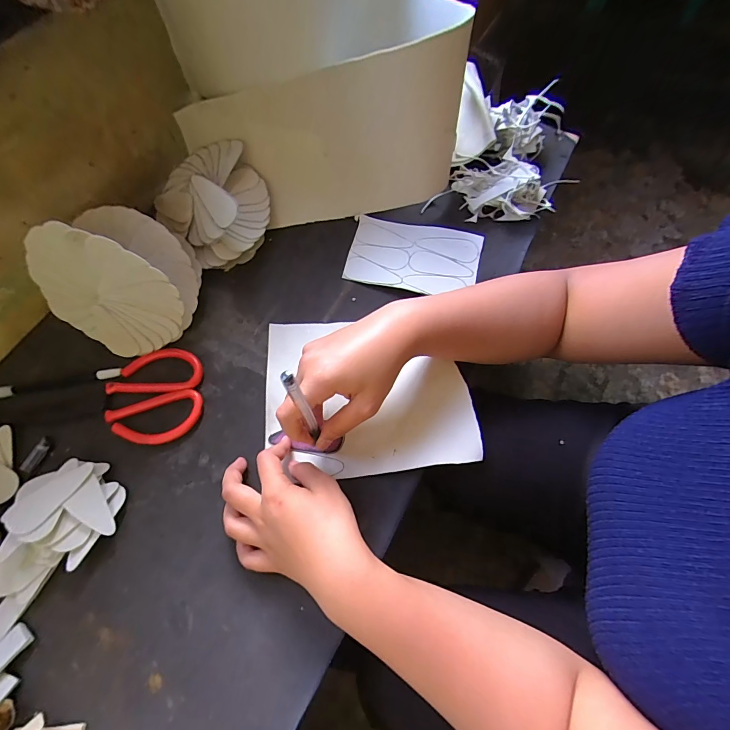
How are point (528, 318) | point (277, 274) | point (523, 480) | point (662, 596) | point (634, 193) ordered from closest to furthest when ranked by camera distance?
point (662, 596) → point (528, 318) → point (523, 480) → point (277, 274) → point (634, 193)

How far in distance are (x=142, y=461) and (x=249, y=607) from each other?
6.61 inches

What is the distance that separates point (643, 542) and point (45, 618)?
0.462m

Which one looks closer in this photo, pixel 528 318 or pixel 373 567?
pixel 373 567

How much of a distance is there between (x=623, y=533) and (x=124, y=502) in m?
0.409

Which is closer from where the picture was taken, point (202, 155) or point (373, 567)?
point (373, 567)

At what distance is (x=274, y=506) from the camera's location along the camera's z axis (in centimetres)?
27.0

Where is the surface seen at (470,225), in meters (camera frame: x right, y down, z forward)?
(0.126, -0.167, 0.448)

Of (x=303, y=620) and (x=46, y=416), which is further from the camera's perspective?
(x=46, y=416)

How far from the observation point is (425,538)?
0.746 metres

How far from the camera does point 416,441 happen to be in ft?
1.110

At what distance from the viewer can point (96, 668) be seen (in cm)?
26.8

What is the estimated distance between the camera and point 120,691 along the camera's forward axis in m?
0.262

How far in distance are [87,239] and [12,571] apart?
28.4cm

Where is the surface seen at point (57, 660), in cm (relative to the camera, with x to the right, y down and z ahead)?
(-24.6, 23.7, 27.4)

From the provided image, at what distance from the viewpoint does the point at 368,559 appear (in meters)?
0.247

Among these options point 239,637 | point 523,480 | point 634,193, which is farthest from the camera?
point 634,193

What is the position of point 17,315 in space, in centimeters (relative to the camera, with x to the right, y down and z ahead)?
(-37.8, -5.3, 38.6)

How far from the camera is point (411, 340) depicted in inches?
11.36

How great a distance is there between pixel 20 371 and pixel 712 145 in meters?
1.713

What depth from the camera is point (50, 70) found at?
338mm

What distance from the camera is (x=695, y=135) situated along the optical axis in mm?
1132

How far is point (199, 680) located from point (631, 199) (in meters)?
1.370
